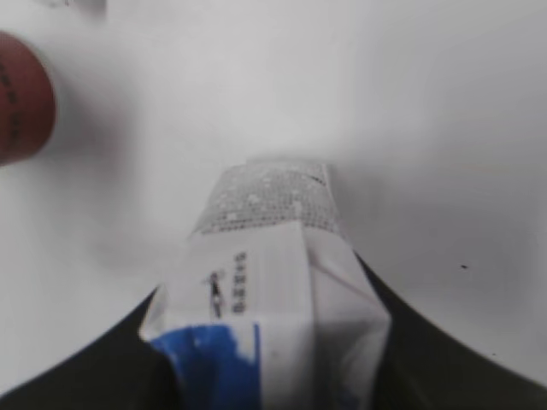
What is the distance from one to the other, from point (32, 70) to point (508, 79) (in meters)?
0.189

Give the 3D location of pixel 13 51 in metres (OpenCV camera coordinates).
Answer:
(-0.102, -0.054, 0.165)

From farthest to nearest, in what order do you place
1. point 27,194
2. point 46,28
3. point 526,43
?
1. point 27,194
2. point 46,28
3. point 526,43

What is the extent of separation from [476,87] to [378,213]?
0.214 feet

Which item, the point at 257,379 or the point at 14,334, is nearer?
the point at 257,379

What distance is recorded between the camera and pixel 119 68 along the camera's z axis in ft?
0.609

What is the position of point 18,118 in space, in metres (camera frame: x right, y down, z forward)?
(-0.096, -0.027, 0.158)

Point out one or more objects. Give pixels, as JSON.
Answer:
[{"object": "carton", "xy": [273, 283]}]

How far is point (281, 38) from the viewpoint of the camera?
0.570 ft

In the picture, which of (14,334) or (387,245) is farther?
(14,334)

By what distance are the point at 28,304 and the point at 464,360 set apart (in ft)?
0.746

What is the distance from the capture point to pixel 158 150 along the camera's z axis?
0.636ft

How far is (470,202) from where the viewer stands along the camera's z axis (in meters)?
0.182

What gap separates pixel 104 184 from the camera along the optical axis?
20.2 centimetres

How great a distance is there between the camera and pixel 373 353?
7.3 centimetres

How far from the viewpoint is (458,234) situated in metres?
0.186

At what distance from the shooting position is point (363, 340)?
0.243ft

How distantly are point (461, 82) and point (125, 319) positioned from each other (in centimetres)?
15.2
